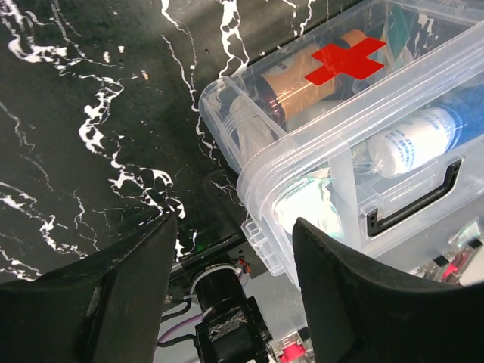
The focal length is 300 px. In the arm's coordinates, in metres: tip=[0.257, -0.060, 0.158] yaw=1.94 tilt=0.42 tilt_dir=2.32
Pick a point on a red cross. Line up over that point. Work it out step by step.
Red cross: pixel (352, 62)
Spot straight below the gripper: (171, 104)
Gap right in the picture ≈ 0.115 m
Gap up in the picture ≈ 0.041 m
Picture right, in the arm's axes = (cos(yaw), sin(yaw)) = (cos(1.94), sin(1.94)) = (-0.361, 0.933)
Picture up, in the arm's axes = (-sin(yaw), cos(yaw)) = (-0.933, -0.361)
Move = gap right × picture right + gap up × picture up = 0.115 × (-0.361, 0.933) + 0.041 × (-0.933, -0.361) = (-0.080, 0.092) m
Target = tip + move = (0.257, -0.060) + (-0.080, 0.092) = (0.177, 0.032) m
Distance to move = √((-0.080)² + 0.092²) = 0.122 m
Lined up before moving (within 0.02 m)? 0.122 ≥ 0.02, so no
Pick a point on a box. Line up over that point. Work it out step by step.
Box: pixel (350, 131)
Spot straight below the gripper: (171, 104)
Gap right in the picture ≈ 0.071 m
Gap up in the picture ≈ 0.029 m (measured in the arm's xy plane; from this camera angle, the point appears below the landing spot)
Picture right, in the arm's axes = (cos(yaw), sin(yaw)) = (cos(1.94), sin(1.94)) = (-0.361, 0.933)
Picture up, in the arm's axes = (-sin(yaw), cos(yaw)) = (-0.933, -0.361)
Move = gap right × picture right + gap up × picture up = 0.071 × (-0.361, 0.933) + 0.029 × (-0.933, -0.361) = (-0.053, 0.056) m
Target = tip + move = (0.257, -0.060) + (-0.053, 0.056) = (0.204, -0.004) m
Distance to move = √((-0.053)² + 0.056²) = 0.077 m
Lined up before moving (within 0.02 m)? 0.077 ≥ 0.02, so no
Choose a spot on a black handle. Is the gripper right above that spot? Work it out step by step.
Black handle: pixel (375, 226)
Spot straight below the gripper: (171, 104)
Gap right in the picture ≈ 0.117 m
Gap up in the picture ≈ -0.060 m
Picture right, in the arm's axes = (cos(yaw), sin(yaw)) = (cos(1.94), sin(1.94)) = (-0.361, 0.933)
Picture up, in the arm's axes = (-sin(yaw), cos(yaw)) = (-0.933, -0.361)
Move = gap right × picture right + gap up × picture up = 0.117 × (-0.361, 0.933) + (-0.060) × (-0.933, -0.361) = (0.014, 0.131) m
Target = tip + move = (0.257, -0.060) + (0.014, 0.131) = (0.271, 0.071) m
Distance to move = √(0.014² + 0.131²) = 0.132 m
Lined up (within 0.02 m)? 0.132 ≥ 0.02, so no
